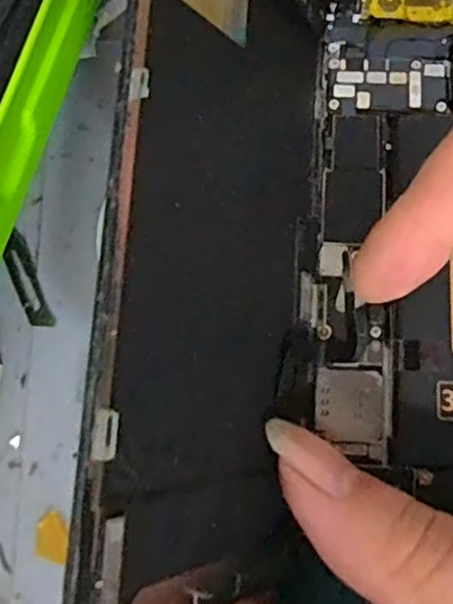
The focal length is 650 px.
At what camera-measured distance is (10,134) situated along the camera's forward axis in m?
0.151

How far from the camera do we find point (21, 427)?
0.584 ft

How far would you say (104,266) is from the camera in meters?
0.102

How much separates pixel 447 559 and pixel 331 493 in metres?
0.023

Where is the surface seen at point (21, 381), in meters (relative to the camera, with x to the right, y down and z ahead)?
(-0.051, 0.018, 0.180)

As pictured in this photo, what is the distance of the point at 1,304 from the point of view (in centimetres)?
18.0

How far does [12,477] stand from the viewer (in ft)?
0.579

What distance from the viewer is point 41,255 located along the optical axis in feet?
0.596

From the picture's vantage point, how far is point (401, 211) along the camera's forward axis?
13.3 centimetres

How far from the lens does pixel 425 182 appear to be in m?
0.127

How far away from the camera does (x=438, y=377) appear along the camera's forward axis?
154mm

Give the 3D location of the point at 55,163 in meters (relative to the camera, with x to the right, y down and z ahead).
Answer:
(-0.046, -0.039, 0.182)

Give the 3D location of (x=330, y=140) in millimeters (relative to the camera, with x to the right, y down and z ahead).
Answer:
(27, -43, 163)
